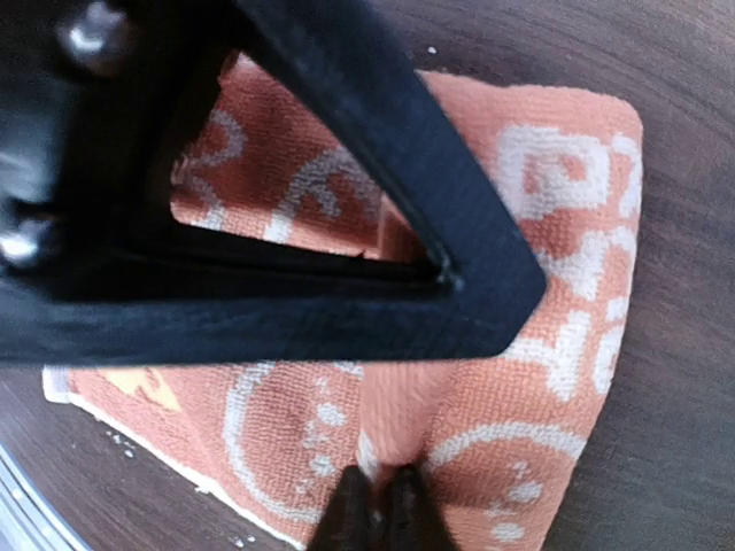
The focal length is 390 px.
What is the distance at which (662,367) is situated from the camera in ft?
0.271

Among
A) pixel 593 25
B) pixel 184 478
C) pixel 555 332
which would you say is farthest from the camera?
pixel 184 478

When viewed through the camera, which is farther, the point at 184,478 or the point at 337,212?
the point at 184,478

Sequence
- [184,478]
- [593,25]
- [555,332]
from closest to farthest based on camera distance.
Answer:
[555,332] → [593,25] → [184,478]

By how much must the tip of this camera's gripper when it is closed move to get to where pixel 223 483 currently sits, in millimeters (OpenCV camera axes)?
(-44, 5, 2)

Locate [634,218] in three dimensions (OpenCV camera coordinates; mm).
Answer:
(51, -11, 63)

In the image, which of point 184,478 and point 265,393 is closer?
point 265,393

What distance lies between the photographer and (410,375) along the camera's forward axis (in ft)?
0.228

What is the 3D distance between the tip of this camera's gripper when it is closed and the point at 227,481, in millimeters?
42

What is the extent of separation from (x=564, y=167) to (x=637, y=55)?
66 mm

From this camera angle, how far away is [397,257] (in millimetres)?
61

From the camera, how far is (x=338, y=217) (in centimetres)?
8.3

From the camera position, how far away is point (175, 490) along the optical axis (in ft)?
0.401

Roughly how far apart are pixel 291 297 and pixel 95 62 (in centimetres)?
3.2

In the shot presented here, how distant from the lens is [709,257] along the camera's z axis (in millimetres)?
79

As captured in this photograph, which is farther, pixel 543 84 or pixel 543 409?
pixel 543 84

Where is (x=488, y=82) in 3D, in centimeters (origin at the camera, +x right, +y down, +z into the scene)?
(3.2, -5.3, 9.5)

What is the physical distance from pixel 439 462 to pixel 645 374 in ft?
0.200

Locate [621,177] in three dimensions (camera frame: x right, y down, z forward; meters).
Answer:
(0.046, -0.018, 0.061)

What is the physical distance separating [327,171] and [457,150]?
4.7cm

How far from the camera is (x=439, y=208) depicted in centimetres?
4.3

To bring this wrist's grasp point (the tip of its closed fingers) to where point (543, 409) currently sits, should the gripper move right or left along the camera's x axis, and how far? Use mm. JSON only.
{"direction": "right", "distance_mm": 31}

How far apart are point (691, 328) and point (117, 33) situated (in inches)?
5.05

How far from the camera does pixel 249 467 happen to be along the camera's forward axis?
89 mm

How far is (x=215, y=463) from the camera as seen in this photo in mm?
93

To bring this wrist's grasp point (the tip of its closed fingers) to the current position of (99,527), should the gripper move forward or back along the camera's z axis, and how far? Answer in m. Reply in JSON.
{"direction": "forward", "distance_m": 0.047}

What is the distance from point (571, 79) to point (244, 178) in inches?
3.59
